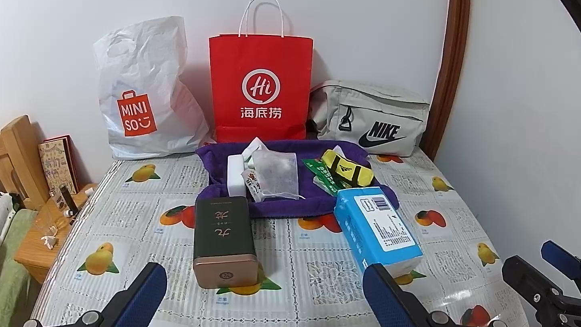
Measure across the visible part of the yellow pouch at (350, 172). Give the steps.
Actual span ≈ 10.6 cm
Endpoints: (321, 158), (371, 183)
Apparent span = sqrt((371 - 321)^2 + (183 - 158)^2) = 56 px
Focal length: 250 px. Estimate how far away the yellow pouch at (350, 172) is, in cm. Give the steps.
Distance = focal length * actual span / apparent span = 250 * 10.6 / 56 = 47.3 cm
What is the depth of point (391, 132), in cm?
57.1
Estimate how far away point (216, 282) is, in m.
0.31
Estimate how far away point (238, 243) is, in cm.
30.7
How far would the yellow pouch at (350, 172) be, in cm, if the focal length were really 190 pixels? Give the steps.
Distance = focal length * actual span / apparent span = 190 * 10.6 / 56 = 36.0 cm
